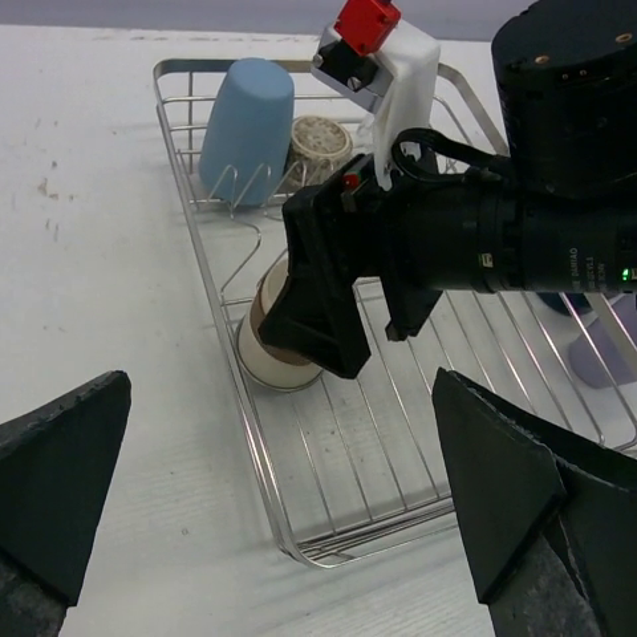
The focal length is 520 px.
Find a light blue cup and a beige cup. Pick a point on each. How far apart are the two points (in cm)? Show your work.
Light blue cup: at (247, 130), depth ~ 41.2 cm
Beige cup: at (272, 365), depth ~ 36.6 cm
Gap in the image plane ~ 18.5 cm
Depth gap = 41.2 - 36.6 = 4.6 cm
Total distance = sqrt(gap in the image plane**2 + depth gap**2) = sqrt(18.5**2 + 4.6**2) = 19.1 cm
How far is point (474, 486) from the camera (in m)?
0.118
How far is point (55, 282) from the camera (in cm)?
42.1
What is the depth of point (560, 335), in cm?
53.3
